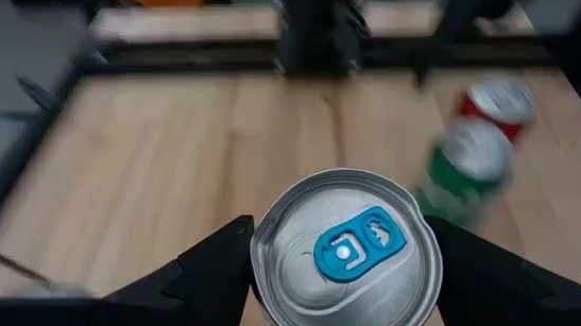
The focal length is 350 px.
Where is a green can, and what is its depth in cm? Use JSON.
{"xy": [471, 156], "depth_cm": 26.0}
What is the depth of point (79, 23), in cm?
219.3
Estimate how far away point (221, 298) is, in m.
0.075
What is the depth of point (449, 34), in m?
0.221
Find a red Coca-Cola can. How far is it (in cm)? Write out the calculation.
Position in the image: (497, 101)
Endpoints: (470, 87), (532, 119)
Size in pixels = √((532 − 470)² + (119 − 87)²) = 70 px
Physical size ≈ 5.7 cm
Distance = focal length × physical size / size in pixels = 350 × 5.7 / 70 = 28.5 cm
